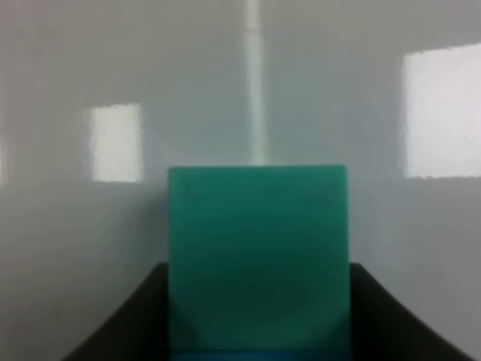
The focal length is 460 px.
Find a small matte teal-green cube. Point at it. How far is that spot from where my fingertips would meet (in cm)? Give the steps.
Where the fingertips would meet: at (251, 295), depth ≈ 12.0 cm
Small matte teal-green cube: at (258, 256), depth ≈ 11.5 cm
Ahead = object depth − fingertip depth = 11.5 − 12.0 = -0.5 cm
Right of the fingertips ≈ 0.2 cm
Down from the fingertips ≈ -1.1 cm
Total distance = √(ahead² + right² + down²) = √((-0.5)² + 0.2² + (-1.1)²) = 1.2 cm
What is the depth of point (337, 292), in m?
0.11
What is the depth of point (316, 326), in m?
0.11
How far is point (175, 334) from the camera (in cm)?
11.3
